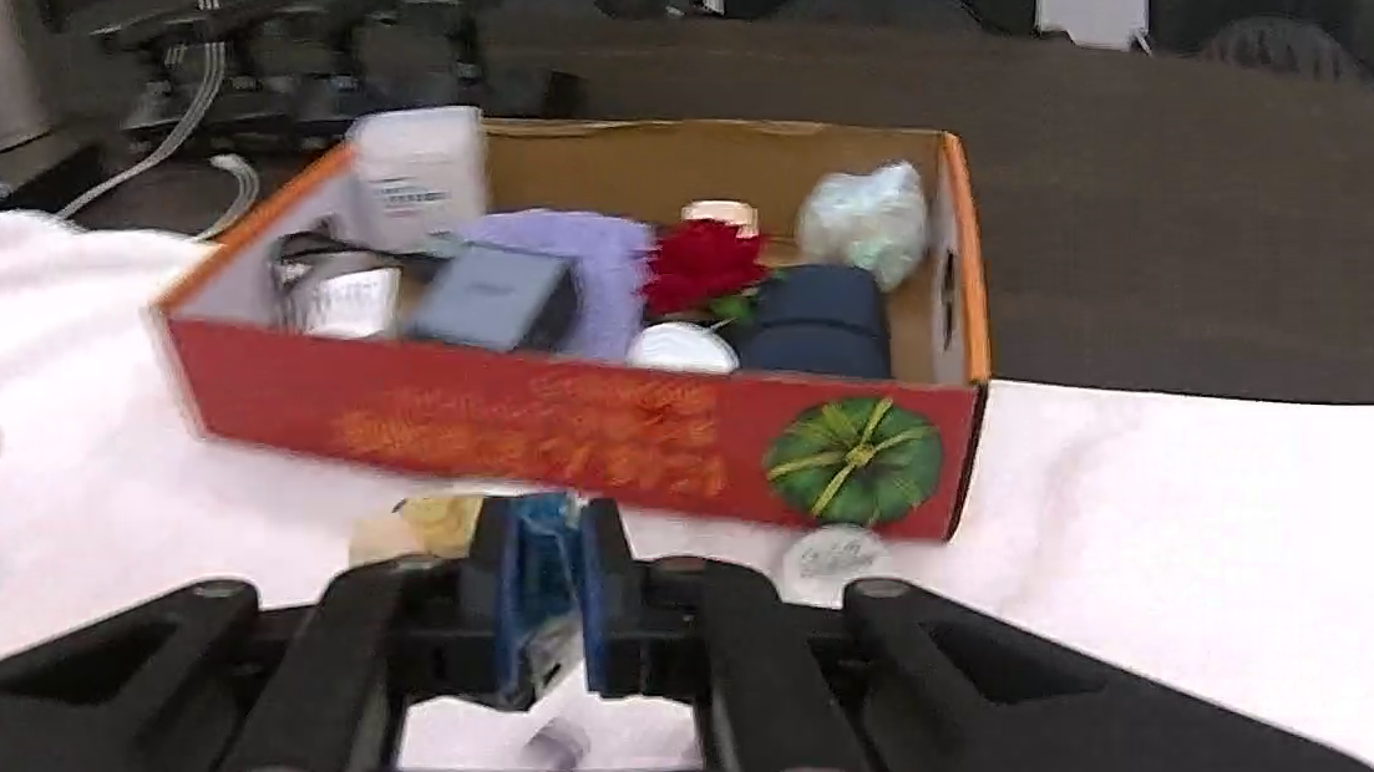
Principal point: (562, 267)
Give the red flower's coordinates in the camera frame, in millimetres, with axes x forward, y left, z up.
(380, -62, 15)
